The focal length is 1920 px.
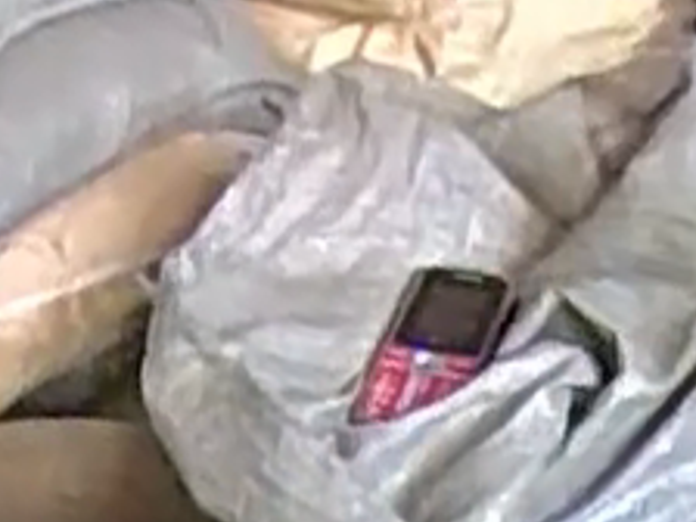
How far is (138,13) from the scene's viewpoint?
1.154 m

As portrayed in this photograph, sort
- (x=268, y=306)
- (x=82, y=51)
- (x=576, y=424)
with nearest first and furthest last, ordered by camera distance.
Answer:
(x=576, y=424)
(x=268, y=306)
(x=82, y=51)

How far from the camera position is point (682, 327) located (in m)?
0.973

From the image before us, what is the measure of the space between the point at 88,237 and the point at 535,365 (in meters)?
0.307

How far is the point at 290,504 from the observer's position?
825 mm

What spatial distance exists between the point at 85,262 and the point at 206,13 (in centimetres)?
20.1

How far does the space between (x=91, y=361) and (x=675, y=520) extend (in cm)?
37.3

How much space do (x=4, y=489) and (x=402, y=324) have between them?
214 mm

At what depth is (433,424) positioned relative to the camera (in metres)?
0.895

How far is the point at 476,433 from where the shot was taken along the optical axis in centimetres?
88.5

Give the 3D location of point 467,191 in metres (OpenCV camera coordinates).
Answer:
(0.063, -0.037, 1.017)

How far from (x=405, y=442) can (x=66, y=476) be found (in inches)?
6.59

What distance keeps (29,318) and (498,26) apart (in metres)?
0.448

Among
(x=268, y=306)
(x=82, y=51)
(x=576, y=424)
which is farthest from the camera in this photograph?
(x=82, y=51)

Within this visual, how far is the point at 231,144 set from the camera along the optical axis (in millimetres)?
1232

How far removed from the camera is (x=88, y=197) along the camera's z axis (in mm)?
1093

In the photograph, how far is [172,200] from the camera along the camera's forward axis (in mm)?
1174

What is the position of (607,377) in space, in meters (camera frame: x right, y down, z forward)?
(0.120, 0.054, 0.890)

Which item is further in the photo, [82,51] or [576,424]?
[82,51]

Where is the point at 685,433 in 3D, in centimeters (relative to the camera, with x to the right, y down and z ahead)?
(15.8, 8.1, 89.7)

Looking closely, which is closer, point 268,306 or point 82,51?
point 268,306

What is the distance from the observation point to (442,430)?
0.887m
